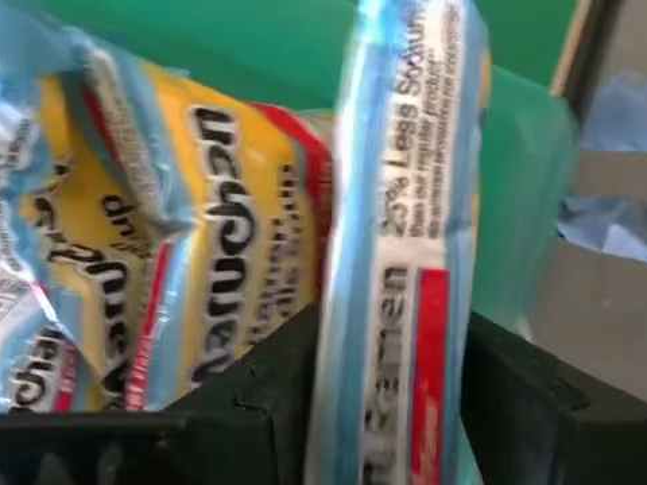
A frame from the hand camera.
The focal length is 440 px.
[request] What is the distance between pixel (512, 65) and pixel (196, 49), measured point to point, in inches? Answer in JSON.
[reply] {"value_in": 6.0}
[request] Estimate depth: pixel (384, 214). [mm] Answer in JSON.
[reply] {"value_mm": 77}
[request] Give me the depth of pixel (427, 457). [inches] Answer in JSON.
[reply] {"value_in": 3.0}
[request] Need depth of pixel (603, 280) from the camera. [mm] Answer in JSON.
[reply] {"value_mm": 1149}
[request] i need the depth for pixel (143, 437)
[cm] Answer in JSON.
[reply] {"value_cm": 3.6}
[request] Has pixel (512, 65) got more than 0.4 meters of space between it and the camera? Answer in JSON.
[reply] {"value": false}
